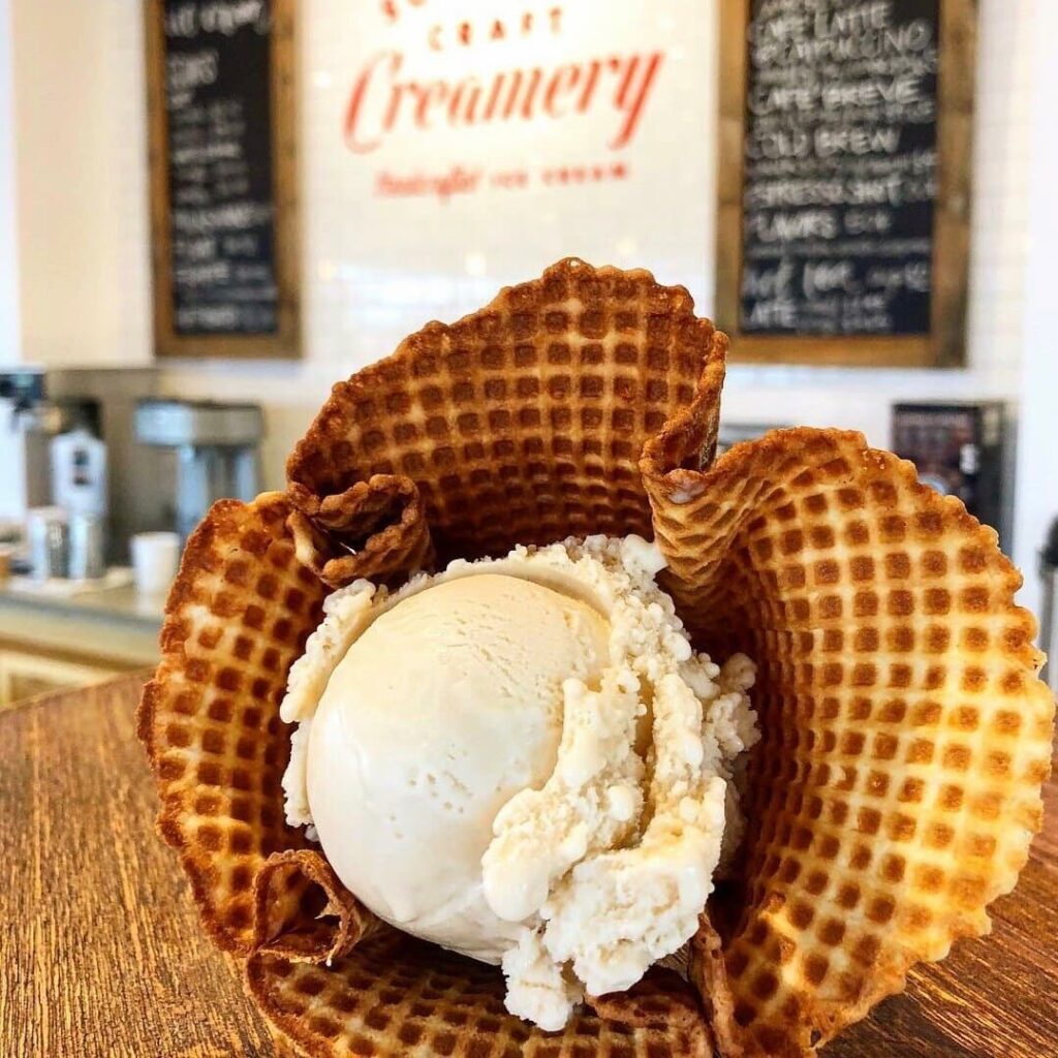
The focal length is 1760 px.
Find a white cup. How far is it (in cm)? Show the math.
Pixel: (155, 561)
Endpoints: (149, 595), (159, 532)
Size in pixels = sqrt((159 - 149)^2 + (595 - 532)^2) = 64 px
Actual size: about 10.5 cm
Depth = focal length * actual size / size in pixels = 1760 * 10.5 / 64 = 288.8 cm
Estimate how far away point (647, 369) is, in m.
1.40
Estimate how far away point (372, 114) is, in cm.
293.6
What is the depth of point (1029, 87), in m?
2.38
